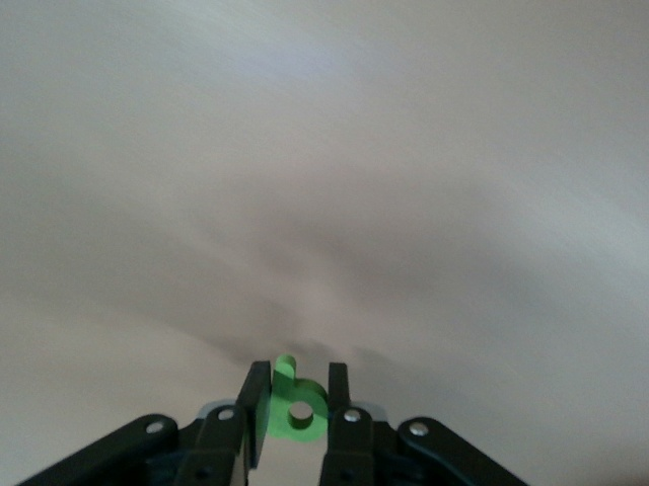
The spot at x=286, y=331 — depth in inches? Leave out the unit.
7.5
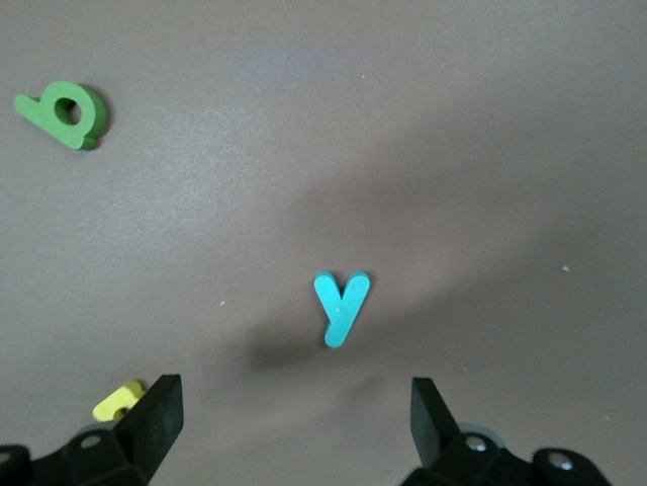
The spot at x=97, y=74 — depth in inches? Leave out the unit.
6.5
